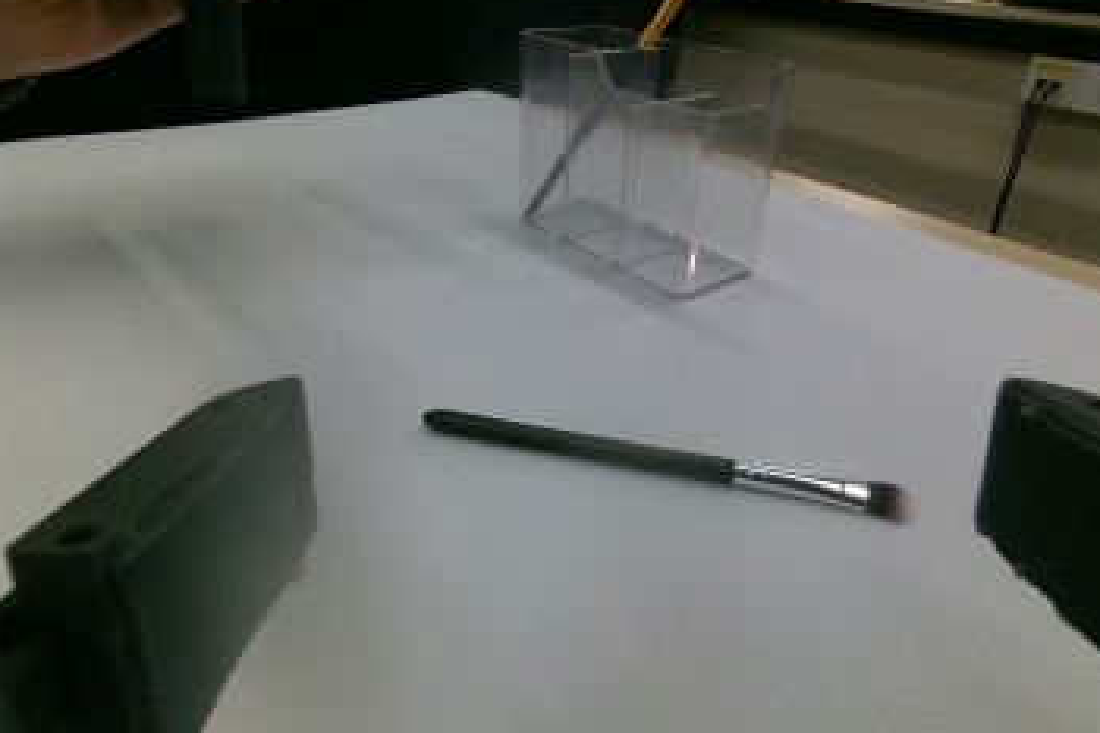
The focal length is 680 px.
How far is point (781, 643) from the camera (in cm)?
16.5
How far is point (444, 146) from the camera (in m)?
0.513
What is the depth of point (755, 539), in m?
0.193
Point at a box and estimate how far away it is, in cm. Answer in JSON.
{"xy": [652, 121], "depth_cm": 29.4}
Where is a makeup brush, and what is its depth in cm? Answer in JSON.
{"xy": [872, 498], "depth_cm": 20.3}
